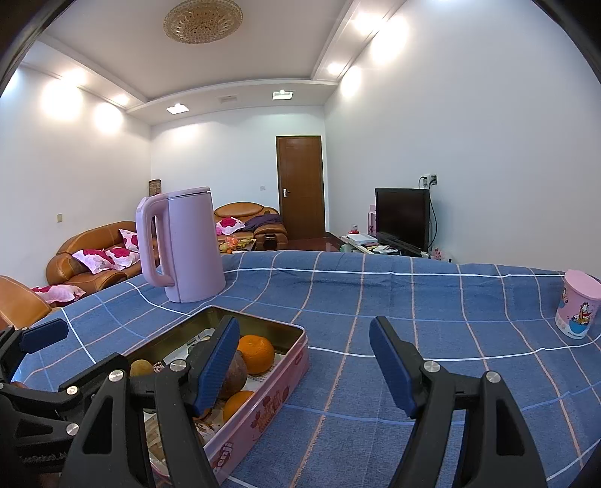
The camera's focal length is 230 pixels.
### Tell me the distance from the viewpoint to the surface at [181, 104].
2.95 meters

### Is the surface at [356, 106] located more distant from the camera compared to the surface at [308, 204]?
no

### The surface at [333, 326] vs the surface at [180, 173]: is the first one farther from the camera?
no

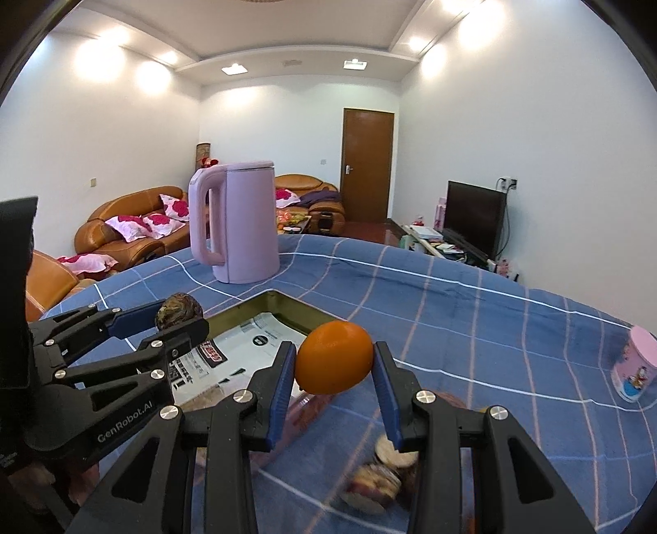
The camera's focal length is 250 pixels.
### Tell me the distance from the viewpoint to the surface at [363, 166].
3.97 meters

### Is the surface at [359, 487] located more distant from the camera compared to the surface at [364, 137]?
no

### The surface at [417, 197] vs the surface at [324, 159]: is the first one farther from the camera?
no

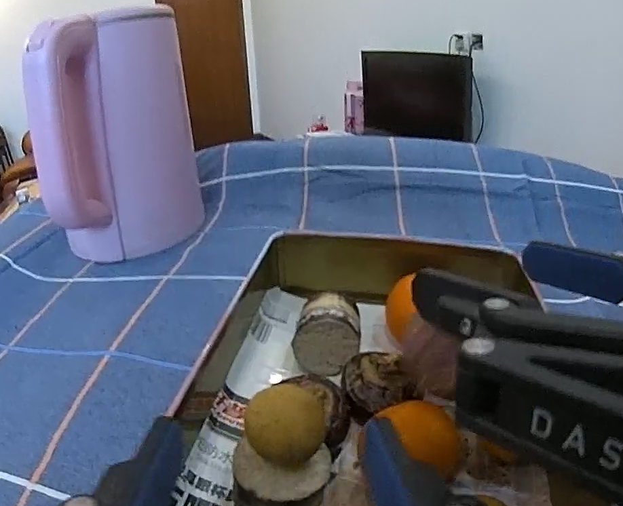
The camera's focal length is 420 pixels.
### Tell me the distance from the viewpoint to the surface at [113, 230].
0.31 meters

### Is the surface at [112, 13] located more distant from the camera compared to the surface at [288, 51]?
no

### The surface at [414, 270] vs the surface at [183, 36]: is the first one farther from the camera?
no

